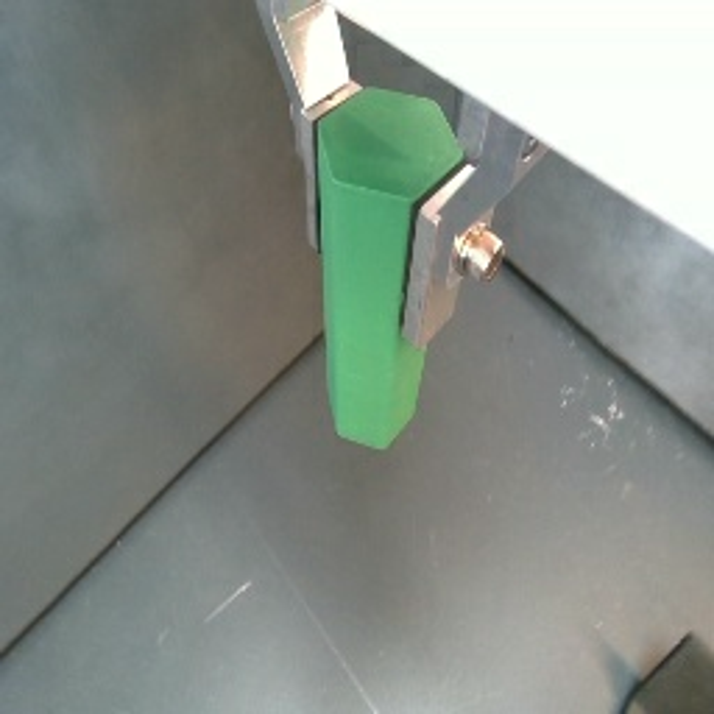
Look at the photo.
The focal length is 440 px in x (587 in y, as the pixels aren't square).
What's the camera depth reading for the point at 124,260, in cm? The camera is separated from the point at 124,260 by 24.9 centimeters.
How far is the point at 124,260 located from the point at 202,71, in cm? Going straight from the point at 124,260 to the point at 202,71 covers 9.8 centimeters.
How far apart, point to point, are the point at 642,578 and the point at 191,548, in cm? As the crow flies, the point at 642,578 to the point at 191,548 is 27.5 centimeters.
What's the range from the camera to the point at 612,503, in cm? Looking through the camera, the point at 612,503 is about 28.1 centimeters away.
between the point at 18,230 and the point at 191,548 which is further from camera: From the camera's viewpoint, the farther of the point at 18,230 and the point at 191,548 is the point at 191,548.
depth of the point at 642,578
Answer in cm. By my estimate, the point at 642,578 is 26.2 centimeters from the camera.
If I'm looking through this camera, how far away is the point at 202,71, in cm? The point at 202,71 lies at roughly 26.3 centimeters from the camera.
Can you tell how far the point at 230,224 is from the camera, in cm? From the viewpoint of this photo, the point at 230,224 is 28.0 centimeters away.
